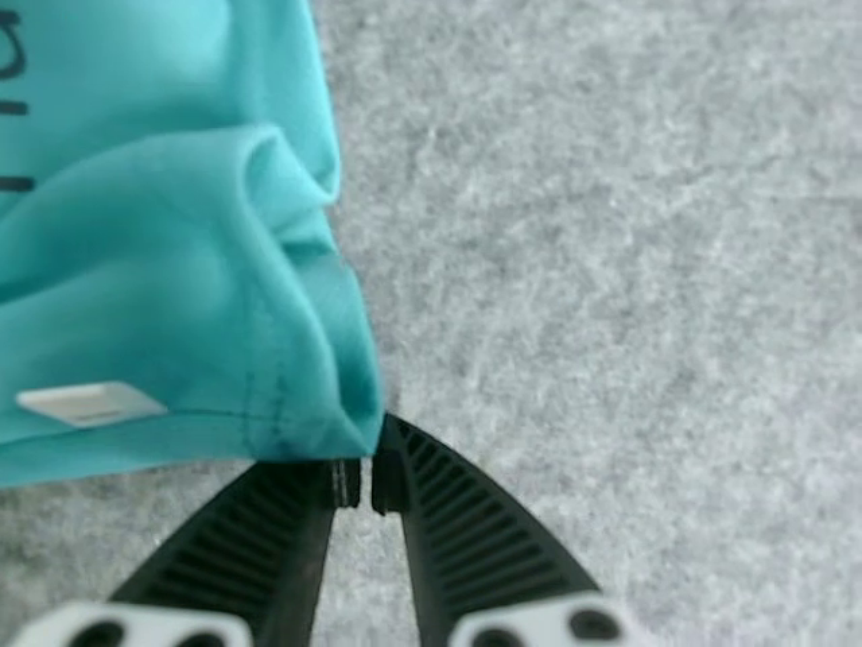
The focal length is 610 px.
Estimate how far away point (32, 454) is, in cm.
13.2
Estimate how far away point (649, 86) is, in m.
0.125
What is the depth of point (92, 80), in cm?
11.9
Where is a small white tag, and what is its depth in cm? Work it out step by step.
Position in the image: (88, 402)
Opposite edges: (33, 412), (153, 398)
Apparent span = sqrt((153 - 33)^2 + (412 - 398)^2) = 121 px
Physical span ≈ 2.5 cm
Distance = focal length * physical span / apparent span = 610 * 2.5 / 121 = 12.6 cm
